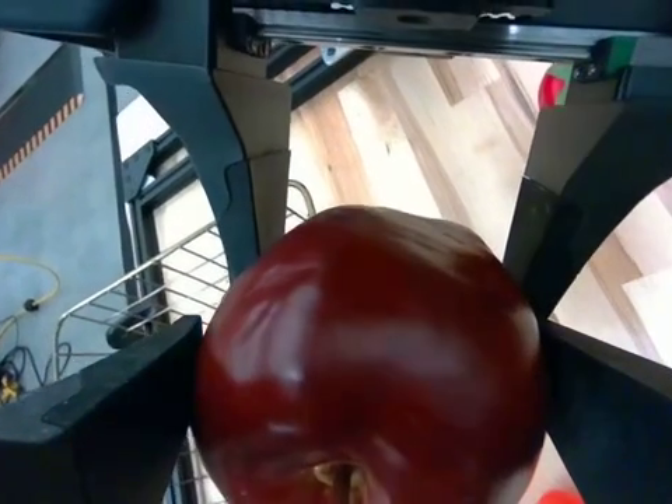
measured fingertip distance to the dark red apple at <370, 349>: 1.5 in
